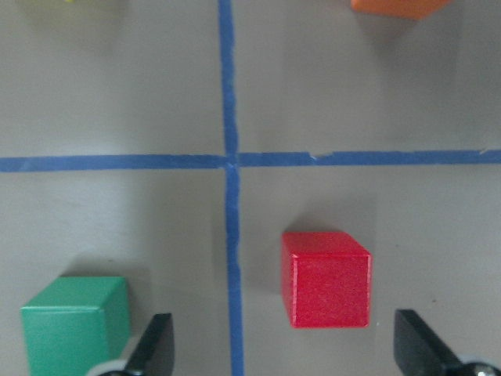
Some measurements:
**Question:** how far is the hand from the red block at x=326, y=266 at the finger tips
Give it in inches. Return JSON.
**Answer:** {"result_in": 2.6}

